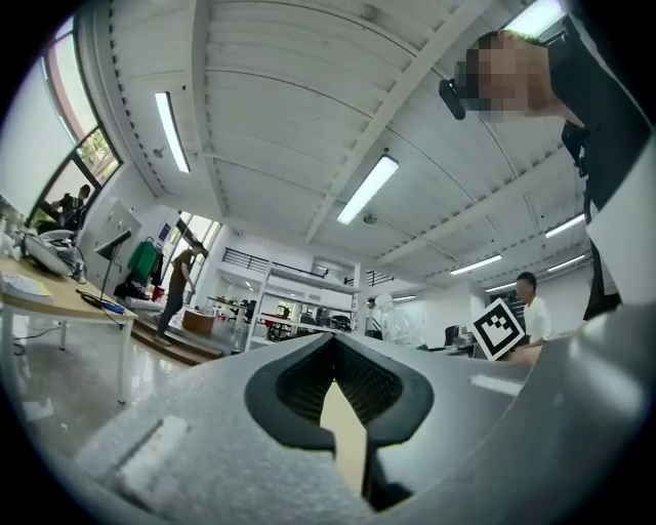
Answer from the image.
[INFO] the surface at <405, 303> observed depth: 17.1 feet.
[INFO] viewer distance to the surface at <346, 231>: 9.9 feet.
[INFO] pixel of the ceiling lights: <366, 190>
